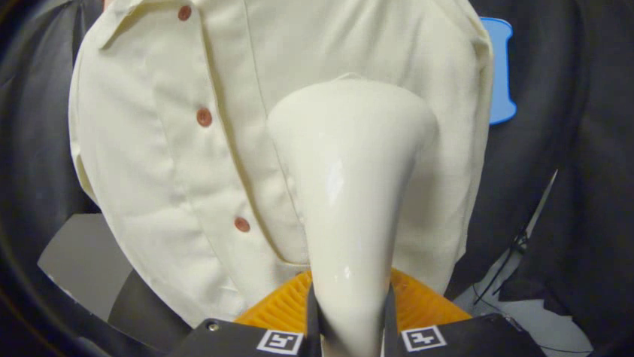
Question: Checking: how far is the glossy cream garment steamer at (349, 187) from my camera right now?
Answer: 10.4 cm

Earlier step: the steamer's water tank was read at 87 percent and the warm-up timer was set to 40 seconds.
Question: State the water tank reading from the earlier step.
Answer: The water tank was read at 87 percent.

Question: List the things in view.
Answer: Buttoned cream garment, glossy flared object, orange gripper fingers, black-and-white markers, blue object, dark material

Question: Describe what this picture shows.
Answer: A gripper with orange fingers holds a glossy cream object with a wide, flared end over a cream buttoned garment, with dark material around it.

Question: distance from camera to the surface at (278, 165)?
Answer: 17.6 cm

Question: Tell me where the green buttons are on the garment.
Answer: The buttons aren't green but brown, and they run down the left part of the garment.

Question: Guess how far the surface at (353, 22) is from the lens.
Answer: 12.8 cm

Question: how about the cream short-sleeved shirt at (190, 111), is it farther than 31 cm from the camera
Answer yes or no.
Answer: no

